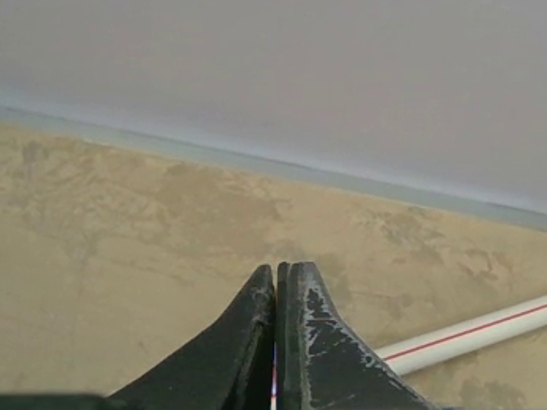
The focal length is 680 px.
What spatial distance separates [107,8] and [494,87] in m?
0.322

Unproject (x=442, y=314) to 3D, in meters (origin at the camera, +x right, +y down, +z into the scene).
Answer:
(0.149, 0.096, 0.591)

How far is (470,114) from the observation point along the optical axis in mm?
586

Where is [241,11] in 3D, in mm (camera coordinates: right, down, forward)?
(-24, -150, 521)

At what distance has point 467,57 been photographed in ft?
1.751

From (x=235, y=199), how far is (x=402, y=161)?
0.165 meters

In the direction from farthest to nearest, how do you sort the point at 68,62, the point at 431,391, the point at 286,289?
the point at 68,62 > the point at 431,391 > the point at 286,289

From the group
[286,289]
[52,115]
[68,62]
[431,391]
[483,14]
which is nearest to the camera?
[286,289]

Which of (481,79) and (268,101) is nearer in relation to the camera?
(481,79)

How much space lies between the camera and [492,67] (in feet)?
1.769

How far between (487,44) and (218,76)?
0.225 meters

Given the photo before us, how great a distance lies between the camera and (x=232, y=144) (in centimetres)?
64.6

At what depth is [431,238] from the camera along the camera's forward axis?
2.093 ft

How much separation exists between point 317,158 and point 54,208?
0.241 m

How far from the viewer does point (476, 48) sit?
1.721 feet

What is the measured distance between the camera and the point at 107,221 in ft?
1.897

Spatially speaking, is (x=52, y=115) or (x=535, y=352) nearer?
(x=535, y=352)

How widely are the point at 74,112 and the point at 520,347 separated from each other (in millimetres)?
453

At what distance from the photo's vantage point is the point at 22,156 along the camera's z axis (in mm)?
599

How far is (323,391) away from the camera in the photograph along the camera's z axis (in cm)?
8.1

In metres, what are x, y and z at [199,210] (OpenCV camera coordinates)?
(-0.064, 0.004, 0.604)

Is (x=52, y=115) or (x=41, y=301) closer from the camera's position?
(x=41, y=301)

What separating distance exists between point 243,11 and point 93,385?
0.295 meters
